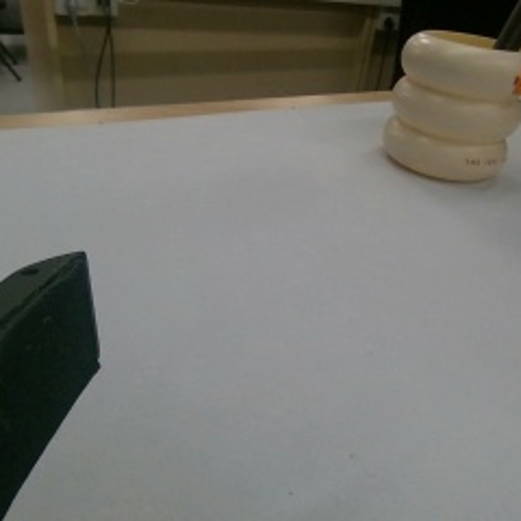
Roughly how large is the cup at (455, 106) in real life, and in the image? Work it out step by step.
Physical size ~ 9.8 cm
Edge pixels: (393, 92), (520, 121)
Apparent size = sqrt((520 - 393)**2 + (121 - 92)**2) = 130 px
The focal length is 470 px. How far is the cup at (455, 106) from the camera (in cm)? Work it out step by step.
Depth = focal length * physical size / apparent size = 470 * 9.8 / 130 = 35.4 cm
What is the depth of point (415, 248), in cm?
28.8
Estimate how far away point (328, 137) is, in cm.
43.6
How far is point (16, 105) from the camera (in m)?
2.38
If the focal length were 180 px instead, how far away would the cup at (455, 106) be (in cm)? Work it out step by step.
Depth = focal length * physical size / apparent size = 180 * 9.8 / 130 = 13.6 cm
